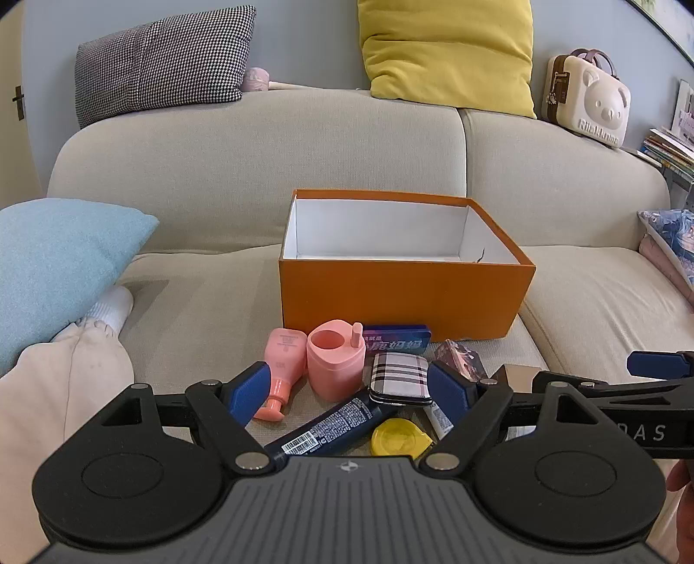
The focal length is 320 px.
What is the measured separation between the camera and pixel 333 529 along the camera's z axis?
4.5cm

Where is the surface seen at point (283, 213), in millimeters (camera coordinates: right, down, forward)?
(-109, -151, 563)

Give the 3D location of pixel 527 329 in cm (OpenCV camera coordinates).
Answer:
(26.6, 4.5, 42.2)

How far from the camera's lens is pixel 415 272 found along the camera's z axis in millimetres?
309

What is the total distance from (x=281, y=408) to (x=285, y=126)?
46.9cm

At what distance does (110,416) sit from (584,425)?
0.423ft

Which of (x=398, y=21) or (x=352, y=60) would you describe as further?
(x=352, y=60)

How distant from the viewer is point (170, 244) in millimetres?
579

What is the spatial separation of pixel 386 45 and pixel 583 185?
1.773ft

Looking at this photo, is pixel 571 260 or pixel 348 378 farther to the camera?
pixel 571 260

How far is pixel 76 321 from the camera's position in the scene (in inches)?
11.86

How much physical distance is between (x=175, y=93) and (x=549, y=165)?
0.792 m

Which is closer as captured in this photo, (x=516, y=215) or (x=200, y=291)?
(x=200, y=291)

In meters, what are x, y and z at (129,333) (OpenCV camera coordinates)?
(-0.303, 0.050, 0.385)

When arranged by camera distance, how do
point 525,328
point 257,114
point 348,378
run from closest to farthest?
1. point 348,378
2. point 525,328
3. point 257,114

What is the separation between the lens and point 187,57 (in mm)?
450

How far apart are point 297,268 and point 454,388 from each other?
220 millimetres

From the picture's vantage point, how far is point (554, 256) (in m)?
0.590

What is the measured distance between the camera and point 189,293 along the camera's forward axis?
1.508 feet

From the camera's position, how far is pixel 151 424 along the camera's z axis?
0.069 meters

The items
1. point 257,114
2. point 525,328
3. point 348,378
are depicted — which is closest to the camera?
point 348,378

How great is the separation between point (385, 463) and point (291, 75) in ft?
2.541

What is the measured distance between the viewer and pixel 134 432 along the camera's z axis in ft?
0.206
